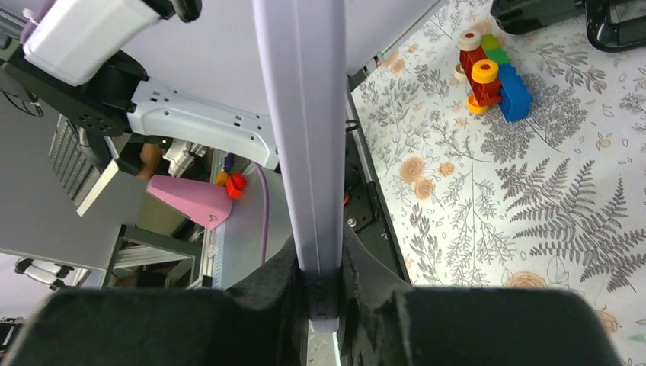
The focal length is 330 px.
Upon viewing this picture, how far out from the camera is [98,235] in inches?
36.21

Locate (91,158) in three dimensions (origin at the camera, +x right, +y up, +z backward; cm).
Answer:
(-47.5, 5.6, -65.9)

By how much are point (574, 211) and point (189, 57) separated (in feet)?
2.29

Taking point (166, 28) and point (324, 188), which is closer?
point (324, 188)

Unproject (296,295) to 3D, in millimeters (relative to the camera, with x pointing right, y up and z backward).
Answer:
(-7, -25, -74)

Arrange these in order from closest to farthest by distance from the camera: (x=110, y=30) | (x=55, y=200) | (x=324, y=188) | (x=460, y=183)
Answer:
1. (x=324, y=188)
2. (x=110, y=30)
3. (x=460, y=183)
4. (x=55, y=200)

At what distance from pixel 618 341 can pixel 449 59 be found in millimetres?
397

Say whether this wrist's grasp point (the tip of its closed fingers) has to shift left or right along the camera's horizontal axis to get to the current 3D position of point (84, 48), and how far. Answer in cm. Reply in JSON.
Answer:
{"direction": "left", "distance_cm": 22.8}

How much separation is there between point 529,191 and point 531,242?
2.15 inches

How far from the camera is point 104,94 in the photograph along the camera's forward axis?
0.39 meters

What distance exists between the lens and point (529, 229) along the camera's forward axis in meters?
0.33

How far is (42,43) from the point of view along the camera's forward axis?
309 mm

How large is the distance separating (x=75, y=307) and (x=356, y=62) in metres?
0.76

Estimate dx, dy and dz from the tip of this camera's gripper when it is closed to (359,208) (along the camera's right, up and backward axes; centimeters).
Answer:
(5.2, -1.5, -35.9)

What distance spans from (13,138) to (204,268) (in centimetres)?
54.3

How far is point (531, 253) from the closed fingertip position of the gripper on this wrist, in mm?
266

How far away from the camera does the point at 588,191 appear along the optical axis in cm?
30.2

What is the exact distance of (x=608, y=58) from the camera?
33.2 cm

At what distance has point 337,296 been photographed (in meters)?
0.11

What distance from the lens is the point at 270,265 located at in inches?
3.63

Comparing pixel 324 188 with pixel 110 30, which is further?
pixel 110 30

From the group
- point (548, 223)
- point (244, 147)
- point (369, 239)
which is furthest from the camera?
point (369, 239)

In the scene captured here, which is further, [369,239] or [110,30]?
[369,239]

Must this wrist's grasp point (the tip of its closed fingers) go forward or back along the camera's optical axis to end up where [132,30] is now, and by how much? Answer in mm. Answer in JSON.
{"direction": "forward", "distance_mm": 133}

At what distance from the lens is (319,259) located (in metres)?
0.09

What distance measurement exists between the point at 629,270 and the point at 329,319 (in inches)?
11.12

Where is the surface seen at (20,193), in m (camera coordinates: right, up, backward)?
(-0.733, -0.016, -0.781)
